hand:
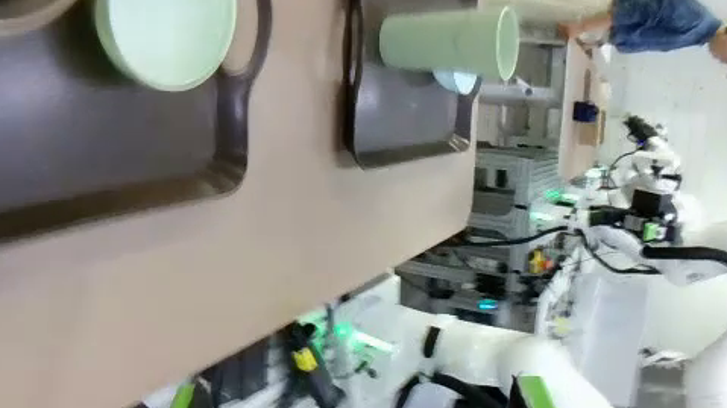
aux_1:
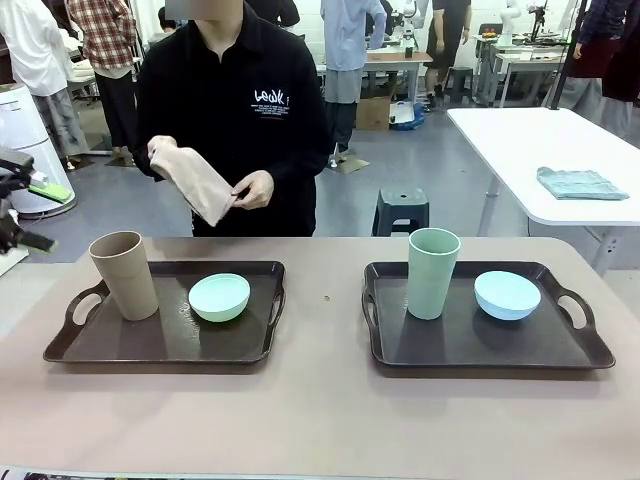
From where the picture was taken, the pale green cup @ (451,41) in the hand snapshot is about sixty-one centimetres away.
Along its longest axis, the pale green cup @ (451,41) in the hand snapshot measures eighteen centimetres.
